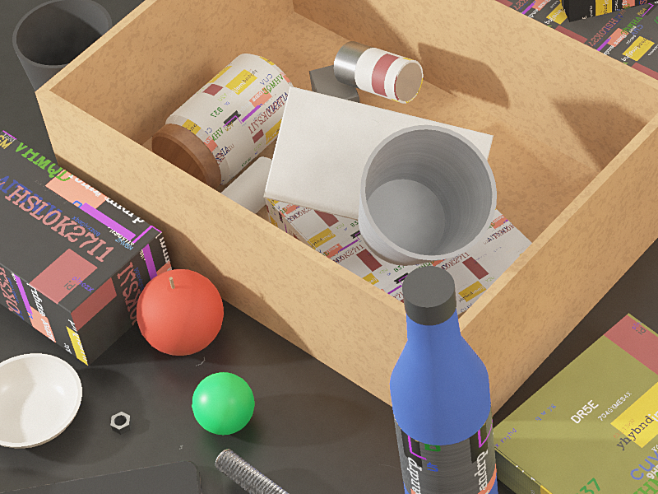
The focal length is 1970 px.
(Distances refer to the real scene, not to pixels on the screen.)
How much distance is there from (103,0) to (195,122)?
0.805 ft

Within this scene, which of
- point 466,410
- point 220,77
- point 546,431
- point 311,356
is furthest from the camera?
point 220,77

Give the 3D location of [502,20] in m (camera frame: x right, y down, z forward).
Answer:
(0.125, -0.162, 1.418)

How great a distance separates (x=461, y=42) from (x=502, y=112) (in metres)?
0.07

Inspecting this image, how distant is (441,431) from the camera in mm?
1176

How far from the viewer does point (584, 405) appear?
50.84 inches

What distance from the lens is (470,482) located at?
1225 mm

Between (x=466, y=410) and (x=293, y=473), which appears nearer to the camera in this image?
(x=466, y=410)

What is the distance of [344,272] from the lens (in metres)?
1.27

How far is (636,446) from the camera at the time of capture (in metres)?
1.27

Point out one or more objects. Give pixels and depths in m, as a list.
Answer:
- cup [425,196]: 1.335 m
- bowl [36,399]: 1.382 m

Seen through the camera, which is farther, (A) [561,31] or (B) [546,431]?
(A) [561,31]

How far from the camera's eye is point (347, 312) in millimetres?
1300

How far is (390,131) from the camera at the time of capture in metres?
1.34

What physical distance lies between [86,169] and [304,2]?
0.26m

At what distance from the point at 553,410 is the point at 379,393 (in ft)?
0.42

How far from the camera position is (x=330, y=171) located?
1343 millimetres

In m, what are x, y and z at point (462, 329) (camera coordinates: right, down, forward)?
(0.084, 0.052, 1.235)
